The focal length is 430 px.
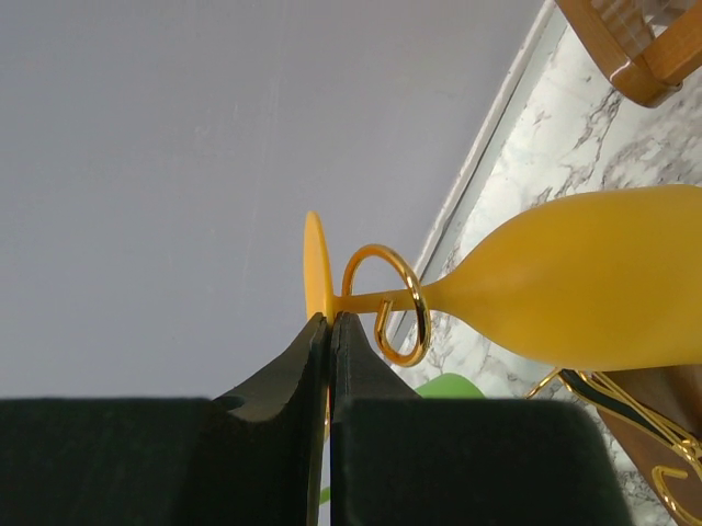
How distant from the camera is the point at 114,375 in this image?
49.1 cm

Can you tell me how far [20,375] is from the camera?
16.93 inches

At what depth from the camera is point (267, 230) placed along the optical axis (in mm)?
451

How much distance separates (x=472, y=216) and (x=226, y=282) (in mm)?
287

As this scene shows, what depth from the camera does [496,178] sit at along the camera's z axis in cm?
45.7

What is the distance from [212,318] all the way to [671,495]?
1.504ft

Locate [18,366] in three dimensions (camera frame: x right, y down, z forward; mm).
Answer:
(-335, 97, 422)

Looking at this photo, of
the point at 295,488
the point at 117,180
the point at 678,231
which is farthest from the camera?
the point at 117,180

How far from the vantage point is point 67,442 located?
0.102 feet

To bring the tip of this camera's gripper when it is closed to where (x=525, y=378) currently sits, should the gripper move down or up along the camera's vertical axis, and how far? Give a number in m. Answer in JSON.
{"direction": "down", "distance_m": 0.097}

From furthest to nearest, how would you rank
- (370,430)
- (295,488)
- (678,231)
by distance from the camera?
1. (678,231)
2. (295,488)
3. (370,430)

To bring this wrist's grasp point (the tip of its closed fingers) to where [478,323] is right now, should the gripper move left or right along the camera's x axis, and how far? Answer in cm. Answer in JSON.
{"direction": "right", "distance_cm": 5.6}

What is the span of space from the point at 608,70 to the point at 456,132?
29.5 centimetres

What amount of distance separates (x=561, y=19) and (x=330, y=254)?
1.075 feet

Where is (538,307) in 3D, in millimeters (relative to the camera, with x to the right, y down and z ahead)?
(67, 14, 157)

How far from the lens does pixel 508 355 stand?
46.6 cm

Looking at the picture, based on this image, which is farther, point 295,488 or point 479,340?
point 479,340

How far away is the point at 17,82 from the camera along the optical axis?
0.280 m

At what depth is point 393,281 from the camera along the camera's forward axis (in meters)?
0.603

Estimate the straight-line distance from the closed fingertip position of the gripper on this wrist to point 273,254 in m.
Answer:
0.341

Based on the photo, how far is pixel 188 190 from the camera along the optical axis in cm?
38.2

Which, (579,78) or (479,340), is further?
(479,340)

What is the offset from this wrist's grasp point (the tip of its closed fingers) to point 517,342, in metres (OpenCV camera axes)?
(0.070, 0.010, 0.017)

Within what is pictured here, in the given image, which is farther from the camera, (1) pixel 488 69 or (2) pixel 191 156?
(1) pixel 488 69

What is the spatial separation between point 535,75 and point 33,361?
568mm

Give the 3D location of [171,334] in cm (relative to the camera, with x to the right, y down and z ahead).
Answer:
(-21.0, 7.6, 49.1)

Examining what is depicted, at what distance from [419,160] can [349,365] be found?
0.410 m
